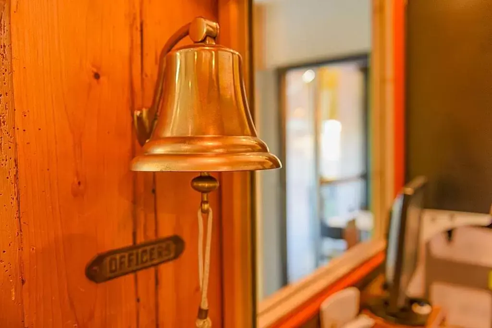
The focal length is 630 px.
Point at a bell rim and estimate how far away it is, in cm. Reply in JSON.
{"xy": [205, 163], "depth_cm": 60.8}
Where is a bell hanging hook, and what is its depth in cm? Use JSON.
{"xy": [196, 36], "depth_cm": 66.8}
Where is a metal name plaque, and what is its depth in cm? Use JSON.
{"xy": [134, 259], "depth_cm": 72.8}
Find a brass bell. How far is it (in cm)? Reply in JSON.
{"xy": [200, 110], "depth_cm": 65.2}
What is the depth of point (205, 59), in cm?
66.1
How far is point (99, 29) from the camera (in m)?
0.692
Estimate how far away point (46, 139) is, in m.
0.648
